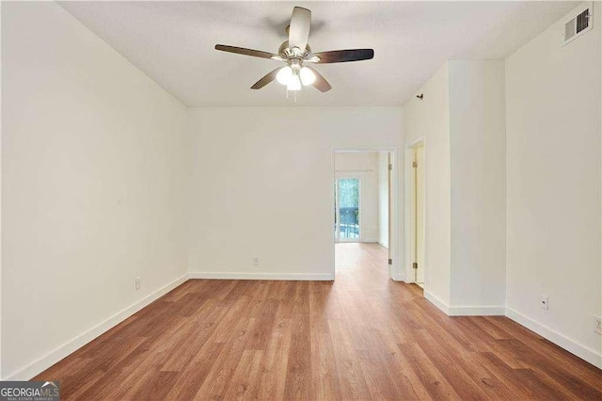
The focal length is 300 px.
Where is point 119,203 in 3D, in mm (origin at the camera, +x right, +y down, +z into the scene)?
(-1815, 33, 2969)

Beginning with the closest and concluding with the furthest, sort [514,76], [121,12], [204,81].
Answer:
[121,12] → [514,76] → [204,81]

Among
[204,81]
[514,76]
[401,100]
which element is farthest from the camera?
[401,100]

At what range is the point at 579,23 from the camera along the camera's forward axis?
2230 mm

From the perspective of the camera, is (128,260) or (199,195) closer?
(128,260)

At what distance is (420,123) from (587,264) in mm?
2321

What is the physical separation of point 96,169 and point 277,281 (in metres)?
2.78

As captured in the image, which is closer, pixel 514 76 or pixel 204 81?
pixel 514 76

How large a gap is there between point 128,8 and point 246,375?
282 centimetres

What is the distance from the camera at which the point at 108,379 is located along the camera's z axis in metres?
1.96

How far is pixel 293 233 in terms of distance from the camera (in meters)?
4.58

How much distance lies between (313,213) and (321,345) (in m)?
2.36

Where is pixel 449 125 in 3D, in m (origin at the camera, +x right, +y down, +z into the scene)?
(1.57, -0.79, 3.13)

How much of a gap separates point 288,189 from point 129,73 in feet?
8.11

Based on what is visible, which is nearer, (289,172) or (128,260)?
(128,260)

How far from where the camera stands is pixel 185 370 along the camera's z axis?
207 centimetres

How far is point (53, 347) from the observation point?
2.13 m

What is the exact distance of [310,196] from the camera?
15.0 ft

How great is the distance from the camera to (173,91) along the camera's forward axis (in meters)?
3.98

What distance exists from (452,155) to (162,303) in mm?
3662

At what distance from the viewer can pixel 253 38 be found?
8.73 feet

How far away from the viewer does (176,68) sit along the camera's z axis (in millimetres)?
3252

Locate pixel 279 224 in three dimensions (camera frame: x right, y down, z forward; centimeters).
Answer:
(-33, 37, 459)
